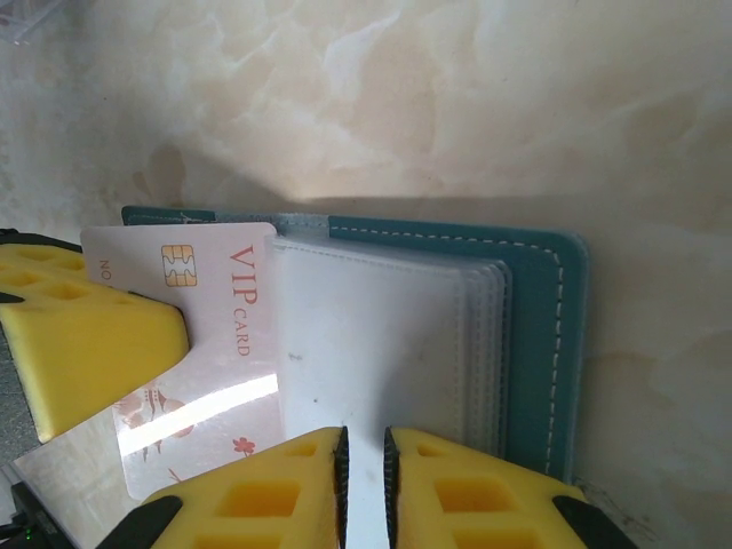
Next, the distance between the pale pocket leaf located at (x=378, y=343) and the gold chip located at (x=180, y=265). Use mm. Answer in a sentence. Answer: The vector from the pale pocket leaf located at (x=378, y=343) to the gold chip located at (x=180, y=265) has a length of 61 mm.
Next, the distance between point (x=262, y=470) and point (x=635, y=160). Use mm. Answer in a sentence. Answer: The vector from point (x=262, y=470) to point (x=635, y=160) has a length of 76 mm.
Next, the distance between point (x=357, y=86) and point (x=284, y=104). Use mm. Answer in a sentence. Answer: The vector from point (x=357, y=86) to point (x=284, y=104) has a length of 25 mm.
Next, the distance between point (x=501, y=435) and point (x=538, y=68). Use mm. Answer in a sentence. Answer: The vector from point (x=501, y=435) to point (x=538, y=68) has a length of 67 mm.
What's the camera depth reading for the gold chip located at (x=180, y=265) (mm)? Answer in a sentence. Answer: Looking through the camera, the gold chip located at (x=180, y=265) is about 119 mm away.
